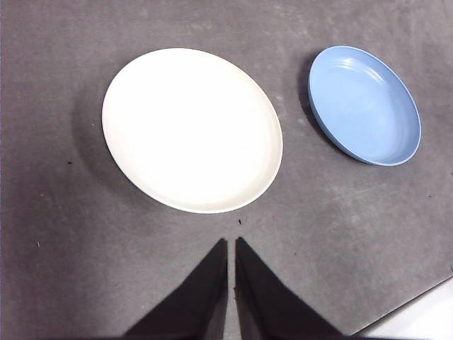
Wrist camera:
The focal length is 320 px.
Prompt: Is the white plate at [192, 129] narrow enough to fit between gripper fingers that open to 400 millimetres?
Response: yes

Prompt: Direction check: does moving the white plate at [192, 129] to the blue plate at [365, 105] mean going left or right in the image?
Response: right

